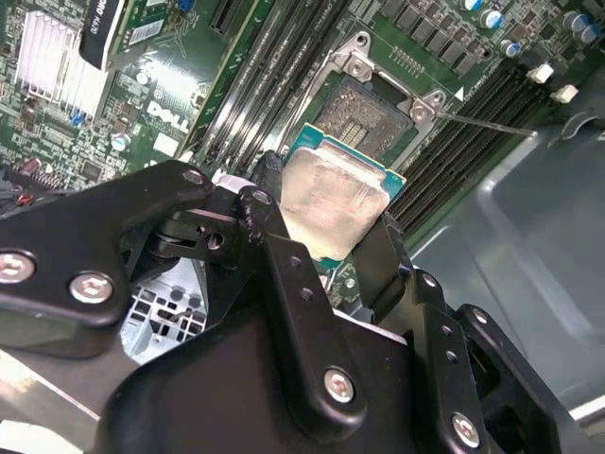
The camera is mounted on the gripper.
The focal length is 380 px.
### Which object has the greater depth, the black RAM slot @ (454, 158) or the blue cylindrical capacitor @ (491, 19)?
The black RAM slot.

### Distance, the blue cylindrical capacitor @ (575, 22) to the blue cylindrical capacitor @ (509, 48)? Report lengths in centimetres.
3.3 centimetres.

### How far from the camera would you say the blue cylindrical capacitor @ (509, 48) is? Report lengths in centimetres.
19.4 centimetres.

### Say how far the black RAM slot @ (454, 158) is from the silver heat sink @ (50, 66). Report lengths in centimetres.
24.1 centimetres.

